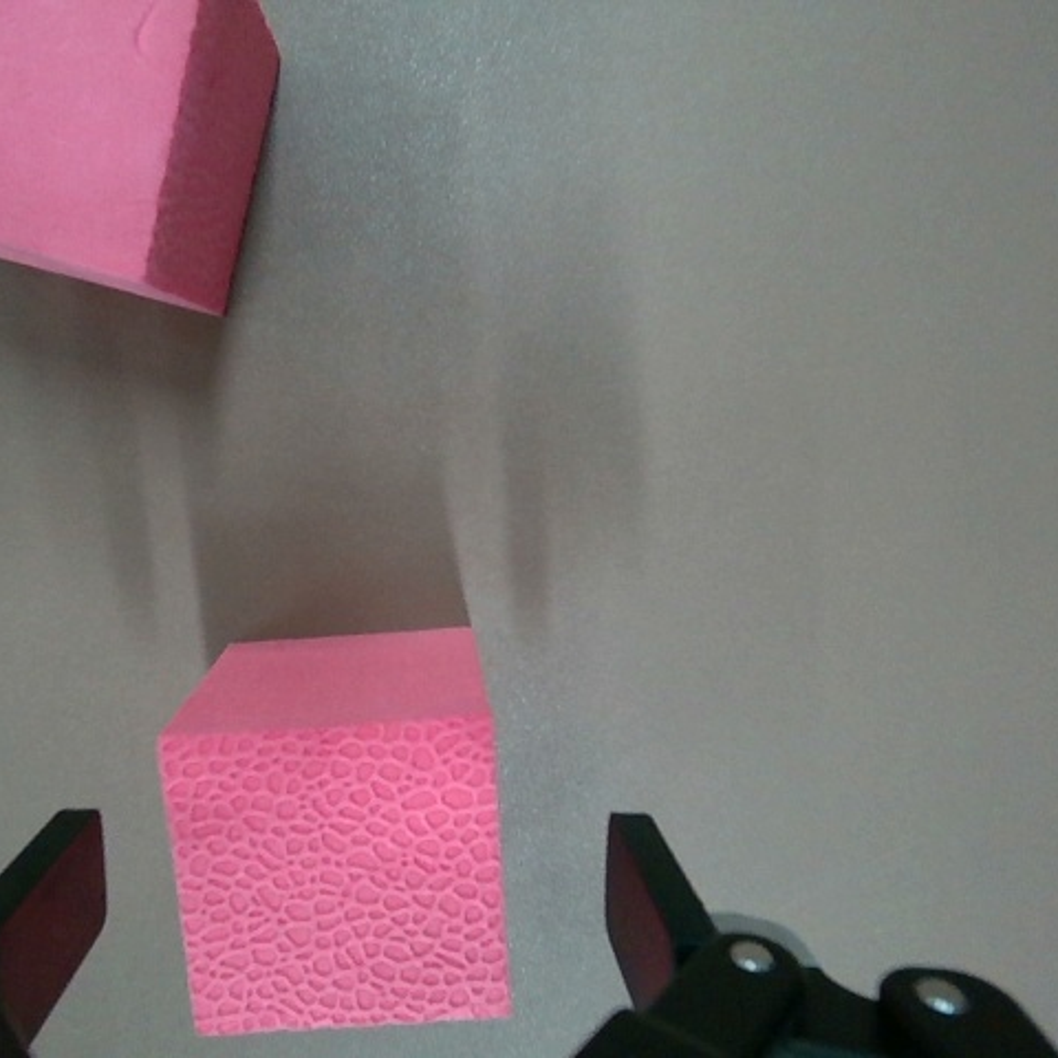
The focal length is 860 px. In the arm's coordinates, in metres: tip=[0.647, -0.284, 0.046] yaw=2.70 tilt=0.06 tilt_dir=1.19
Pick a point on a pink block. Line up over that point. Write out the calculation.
Pink block: pixel (325, 761)
Where the gripper would land: (354, 861)
Offset right in the image: about -0.003 m
Offset up in the image: about 0.025 m
Image right, in the arm's axes = (cos(yaw), sin(yaw)) = (cos(2.70), sin(2.70)) = (-0.904, 0.427)
Image up, in the arm's axes = (-sin(yaw), cos(yaw)) = (-0.427, -0.904)
Move = offset right * image right + offset up * image up = -0.003 * (-0.904, 0.427) + 0.025 * (-0.427, -0.904) = (-0.008, -0.024) m
Goal = tip + move = (0.647, -0.284) + (-0.008, -0.024) = (0.639, -0.308) m
Distance to move = sqrt((-0.008)^2 + (-0.024)^2) = 0.025 m
Lined up already (within 0.02 m)? 0.025 >= 0.02, so no
